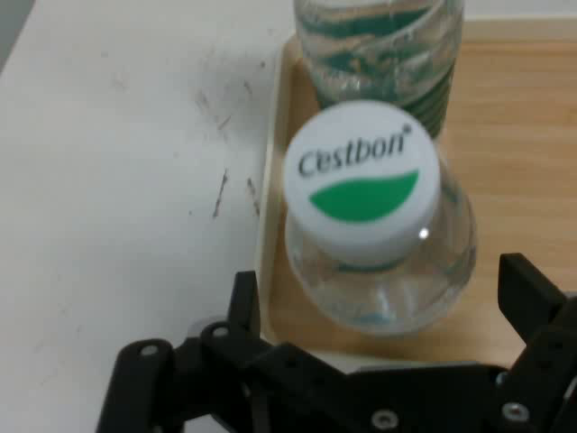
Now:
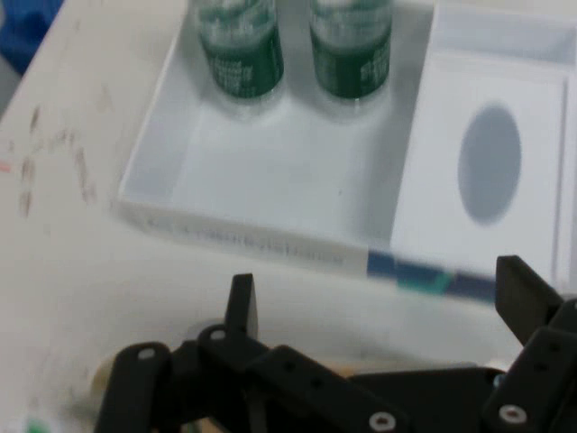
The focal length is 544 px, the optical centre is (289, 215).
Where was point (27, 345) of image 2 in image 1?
[185, 43]
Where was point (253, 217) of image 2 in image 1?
out of view
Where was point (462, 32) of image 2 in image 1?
out of view
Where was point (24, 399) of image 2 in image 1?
[189, 98]
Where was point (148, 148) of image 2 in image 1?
out of view
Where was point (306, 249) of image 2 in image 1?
out of view
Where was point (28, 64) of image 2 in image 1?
out of view
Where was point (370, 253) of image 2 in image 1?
out of view
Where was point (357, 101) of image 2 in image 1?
out of view
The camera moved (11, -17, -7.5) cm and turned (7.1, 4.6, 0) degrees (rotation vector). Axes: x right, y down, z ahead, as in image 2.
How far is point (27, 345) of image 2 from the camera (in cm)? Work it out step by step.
Match in image 1: (185, 43)
Lens distortion: small
With the camera's turn undone = (185, 43) rotated by (-7.1, -4.6, 0) degrees = (143, 112)
Parallax in y = 112 - 345 = -233 px
Pixels from centre = 112 - 215 = -103 px
Depth = (focal length * move down - pixels from centre * move ahead) / parallax = (544 * (-17) - (-103) * (-7.5)) / (-233) = (-9248 - 772.5) / (-233) = -10020.5 / (-233) = 43.0 cm
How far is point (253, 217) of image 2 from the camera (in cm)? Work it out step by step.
Match in image 1: out of view, so can't triangulate
Depth: about 45.1 cm
